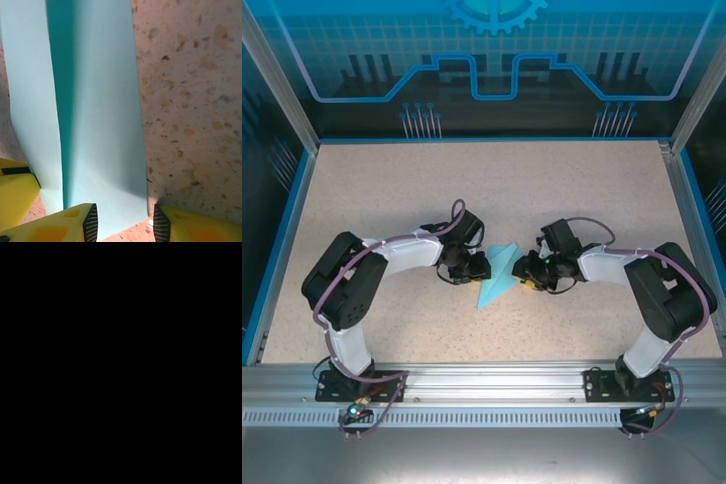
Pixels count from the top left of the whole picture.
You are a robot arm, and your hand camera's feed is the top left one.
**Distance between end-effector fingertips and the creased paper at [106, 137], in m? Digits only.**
0.034

